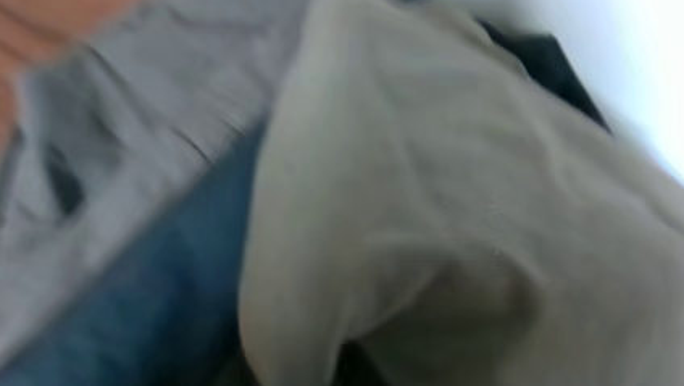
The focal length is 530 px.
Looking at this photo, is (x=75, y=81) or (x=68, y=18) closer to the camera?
(x=75, y=81)

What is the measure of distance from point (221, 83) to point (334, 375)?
0.186 meters

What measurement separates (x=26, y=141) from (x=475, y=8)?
229mm

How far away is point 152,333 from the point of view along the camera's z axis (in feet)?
0.617

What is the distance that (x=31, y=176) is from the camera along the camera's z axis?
220 millimetres

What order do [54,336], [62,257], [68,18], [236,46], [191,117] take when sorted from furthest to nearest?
[68,18]
[236,46]
[191,117]
[62,257]
[54,336]

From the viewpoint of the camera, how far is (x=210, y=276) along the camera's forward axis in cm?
19.6

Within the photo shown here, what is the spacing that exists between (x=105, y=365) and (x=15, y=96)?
0.166 meters

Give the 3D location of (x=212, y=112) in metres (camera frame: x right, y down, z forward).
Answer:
(-0.058, -0.036, 0.229)

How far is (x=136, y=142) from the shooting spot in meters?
0.227

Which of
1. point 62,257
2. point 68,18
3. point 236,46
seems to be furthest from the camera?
point 68,18

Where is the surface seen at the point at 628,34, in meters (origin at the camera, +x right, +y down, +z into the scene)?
(0.127, -0.071, 0.241)

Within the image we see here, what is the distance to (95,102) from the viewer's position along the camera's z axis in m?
0.235

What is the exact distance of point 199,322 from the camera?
0.635 feet

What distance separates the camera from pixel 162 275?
191 mm

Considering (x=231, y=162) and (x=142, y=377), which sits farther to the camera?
(x=231, y=162)

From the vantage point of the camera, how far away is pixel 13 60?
0.881 feet

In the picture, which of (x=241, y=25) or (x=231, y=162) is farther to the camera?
(x=241, y=25)

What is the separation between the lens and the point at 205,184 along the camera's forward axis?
0.664 ft

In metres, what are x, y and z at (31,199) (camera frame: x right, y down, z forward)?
(-0.136, 0.003, 0.219)

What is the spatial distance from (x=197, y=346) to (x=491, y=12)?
21.3 centimetres

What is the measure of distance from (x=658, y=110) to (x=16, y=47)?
334 millimetres
